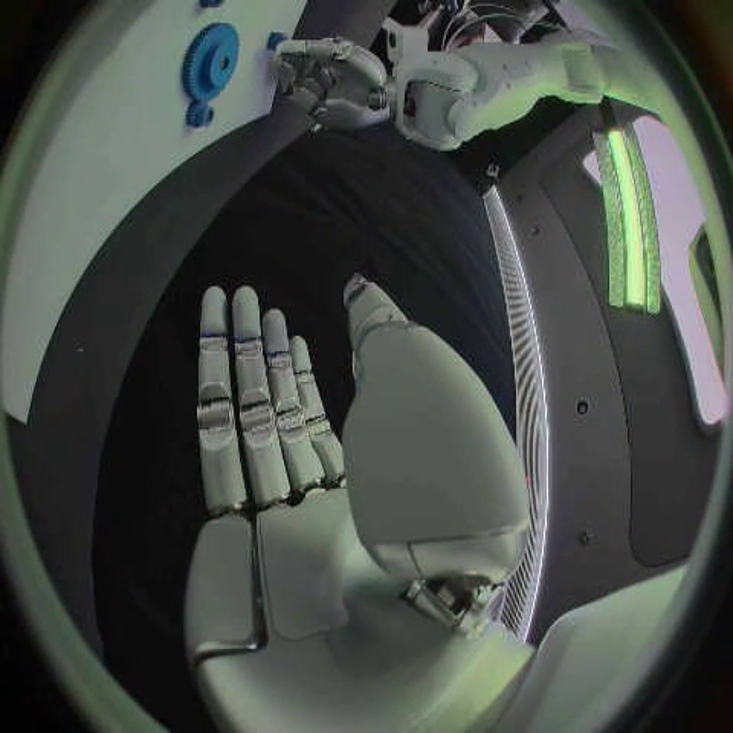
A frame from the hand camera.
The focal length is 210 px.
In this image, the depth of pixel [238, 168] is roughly 9 inches.
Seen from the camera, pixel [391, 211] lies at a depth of 39 inches.
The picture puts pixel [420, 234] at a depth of 42 inches.
